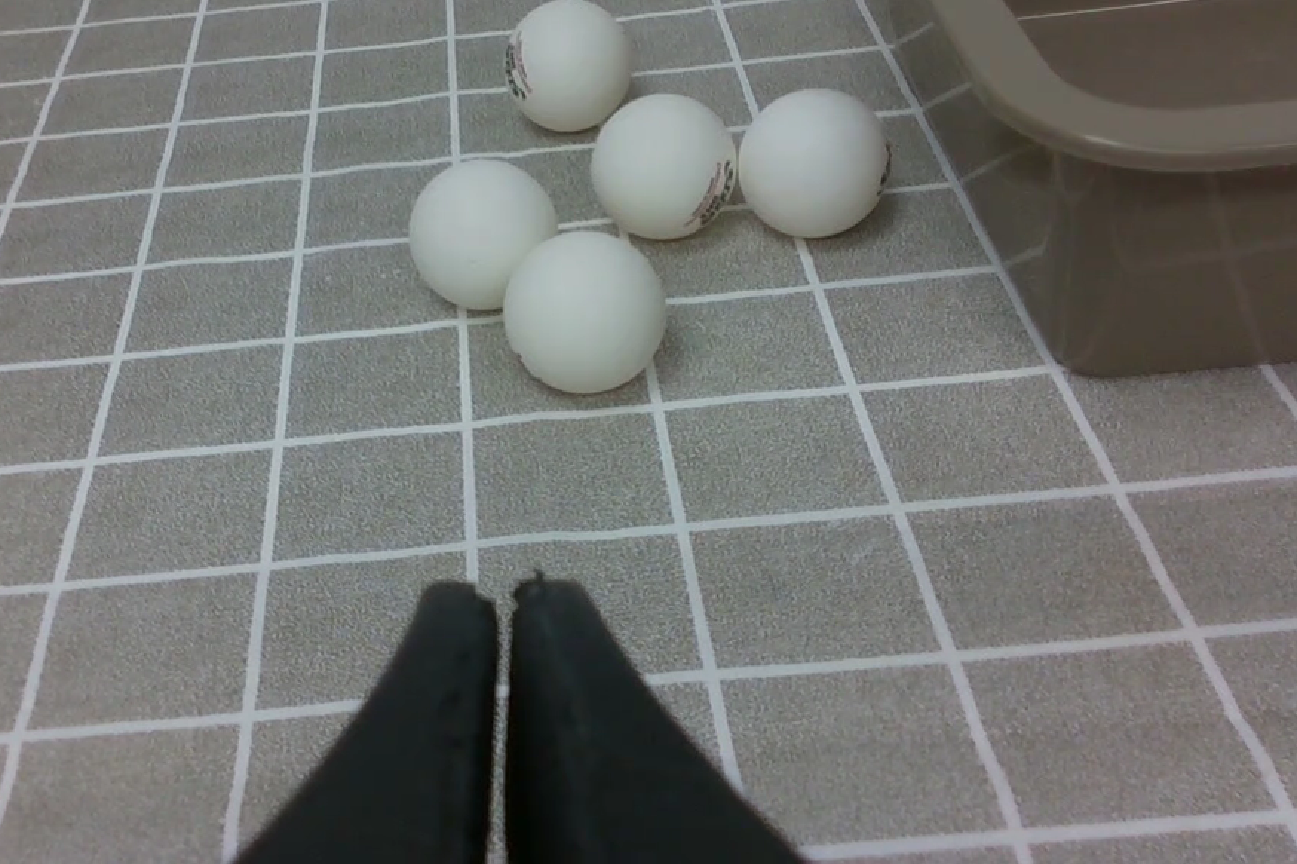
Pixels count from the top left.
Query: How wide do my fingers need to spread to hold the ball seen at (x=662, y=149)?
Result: 4.0cm
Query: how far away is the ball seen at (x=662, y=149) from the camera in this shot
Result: 35.9cm
